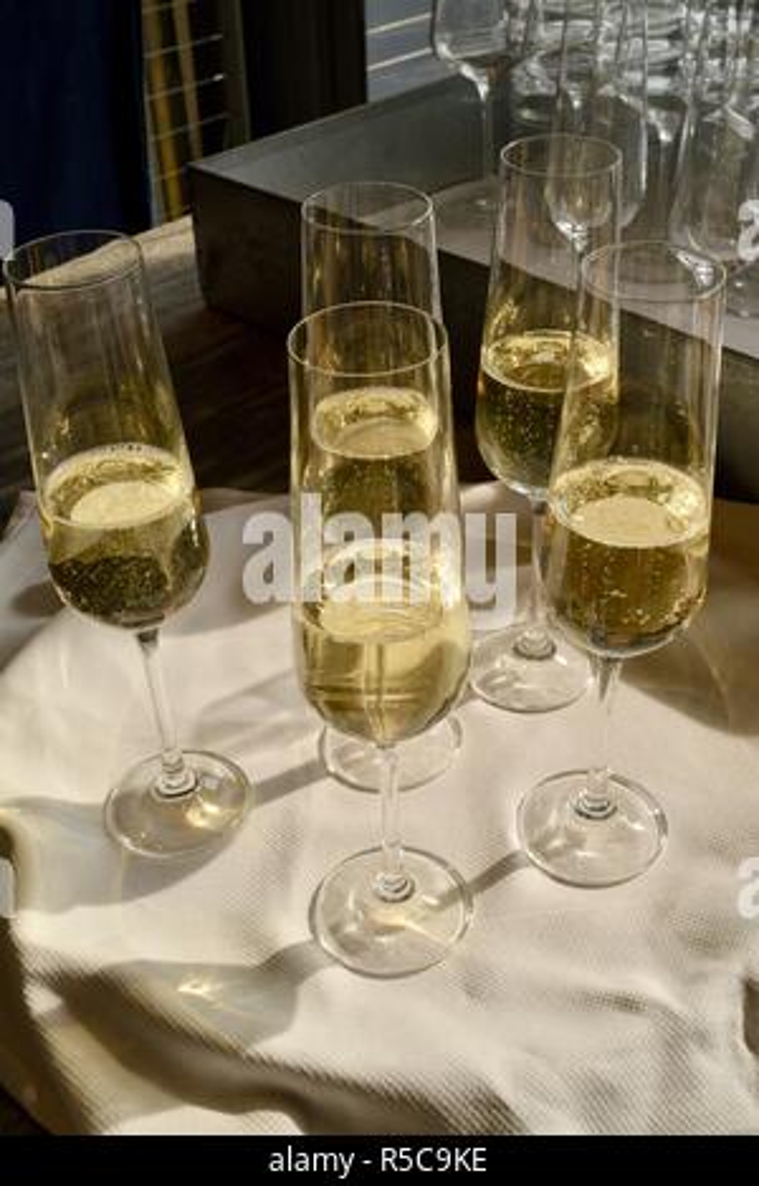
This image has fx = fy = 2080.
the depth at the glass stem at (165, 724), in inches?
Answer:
32.9
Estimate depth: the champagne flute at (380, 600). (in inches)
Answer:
27.9
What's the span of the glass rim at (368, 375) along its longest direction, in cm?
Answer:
5.2
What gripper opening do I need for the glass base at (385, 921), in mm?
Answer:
59
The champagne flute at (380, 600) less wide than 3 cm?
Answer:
No.
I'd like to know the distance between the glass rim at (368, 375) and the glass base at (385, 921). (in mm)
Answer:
212
